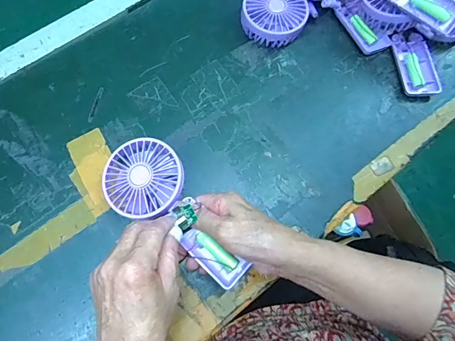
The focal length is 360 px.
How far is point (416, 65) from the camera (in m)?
0.470
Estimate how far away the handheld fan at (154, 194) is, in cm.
37.2
